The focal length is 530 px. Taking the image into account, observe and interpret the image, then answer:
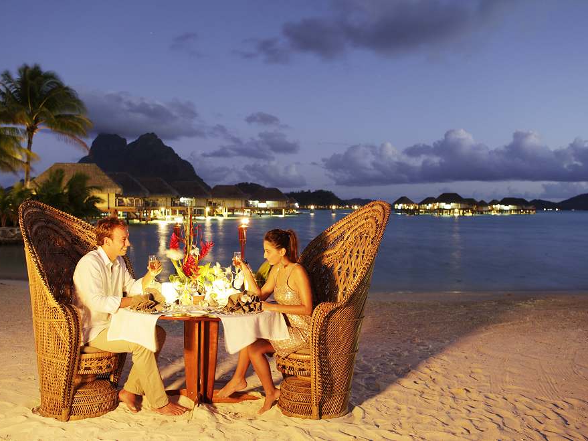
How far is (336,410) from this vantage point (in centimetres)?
323

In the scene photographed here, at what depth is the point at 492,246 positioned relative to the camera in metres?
30.2

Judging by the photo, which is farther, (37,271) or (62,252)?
(62,252)

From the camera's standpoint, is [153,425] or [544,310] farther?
[544,310]

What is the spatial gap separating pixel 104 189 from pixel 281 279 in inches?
1414

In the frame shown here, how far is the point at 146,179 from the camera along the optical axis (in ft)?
177

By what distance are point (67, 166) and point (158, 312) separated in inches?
1515

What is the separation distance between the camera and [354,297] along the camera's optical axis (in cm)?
314

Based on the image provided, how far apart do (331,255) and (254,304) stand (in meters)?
0.94

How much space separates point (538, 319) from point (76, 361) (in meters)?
5.77

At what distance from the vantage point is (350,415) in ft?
10.7

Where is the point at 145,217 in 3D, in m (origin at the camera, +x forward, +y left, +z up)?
(47.79, 13.48, 0.30)

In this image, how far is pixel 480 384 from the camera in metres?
3.96

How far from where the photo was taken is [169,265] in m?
16.7

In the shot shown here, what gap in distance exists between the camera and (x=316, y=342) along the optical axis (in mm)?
3080

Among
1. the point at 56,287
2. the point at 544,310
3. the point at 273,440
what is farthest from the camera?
the point at 544,310

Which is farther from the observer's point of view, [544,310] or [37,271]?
[544,310]

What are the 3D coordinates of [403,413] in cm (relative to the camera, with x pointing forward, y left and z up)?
(333, -68, -121)

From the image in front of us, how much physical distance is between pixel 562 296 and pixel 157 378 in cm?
919

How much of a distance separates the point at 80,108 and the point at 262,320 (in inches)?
1027

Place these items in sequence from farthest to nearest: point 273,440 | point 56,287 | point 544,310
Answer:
point 544,310 → point 56,287 → point 273,440

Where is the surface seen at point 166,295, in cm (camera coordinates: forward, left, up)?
(321, 78, -46)

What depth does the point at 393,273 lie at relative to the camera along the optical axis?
1699 cm
